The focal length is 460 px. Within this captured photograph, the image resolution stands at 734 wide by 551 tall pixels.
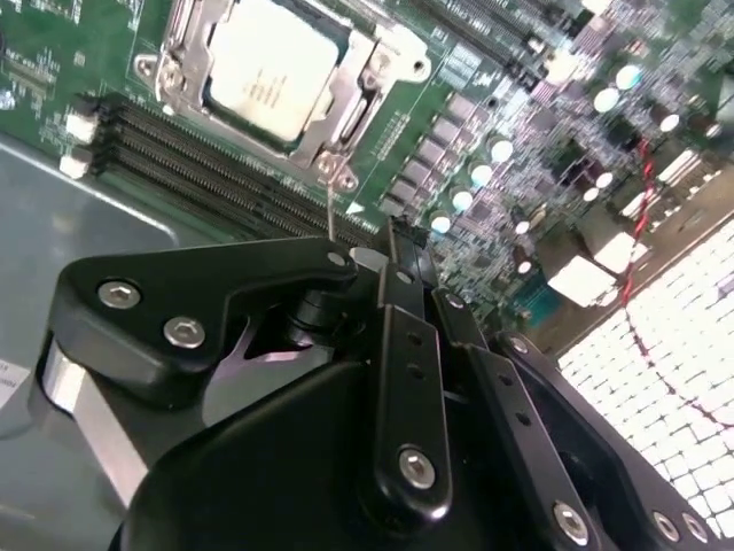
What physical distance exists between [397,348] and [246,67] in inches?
5.24

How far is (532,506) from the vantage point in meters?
0.067

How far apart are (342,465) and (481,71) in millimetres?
153

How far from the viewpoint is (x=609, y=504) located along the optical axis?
0.287ft

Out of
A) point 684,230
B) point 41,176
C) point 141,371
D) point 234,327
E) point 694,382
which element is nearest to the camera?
point 141,371

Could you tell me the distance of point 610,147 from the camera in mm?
180

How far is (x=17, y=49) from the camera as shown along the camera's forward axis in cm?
18.3

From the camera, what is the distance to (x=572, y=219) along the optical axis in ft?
0.660

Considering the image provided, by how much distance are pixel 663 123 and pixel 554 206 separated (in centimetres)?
5.0

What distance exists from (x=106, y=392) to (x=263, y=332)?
43 millimetres

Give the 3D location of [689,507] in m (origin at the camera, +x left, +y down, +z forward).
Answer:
(-0.064, 0.046, 0.088)

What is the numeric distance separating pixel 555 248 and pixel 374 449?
158 millimetres

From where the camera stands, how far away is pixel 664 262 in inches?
6.75

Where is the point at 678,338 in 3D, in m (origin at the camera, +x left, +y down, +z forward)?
(-0.107, 0.023, 0.154)

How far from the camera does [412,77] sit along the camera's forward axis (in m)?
0.172

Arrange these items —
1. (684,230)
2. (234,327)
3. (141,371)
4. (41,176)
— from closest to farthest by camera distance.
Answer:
(141,371) → (234,327) → (684,230) → (41,176)

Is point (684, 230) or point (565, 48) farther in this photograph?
point (684, 230)

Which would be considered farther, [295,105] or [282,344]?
[295,105]

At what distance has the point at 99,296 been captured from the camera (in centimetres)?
7.2

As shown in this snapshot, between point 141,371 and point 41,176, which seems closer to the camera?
point 141,371

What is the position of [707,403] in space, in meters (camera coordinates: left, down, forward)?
(-0.104, 0.040, 0.136)

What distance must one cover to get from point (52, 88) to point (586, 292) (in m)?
0.241

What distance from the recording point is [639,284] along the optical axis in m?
0.178
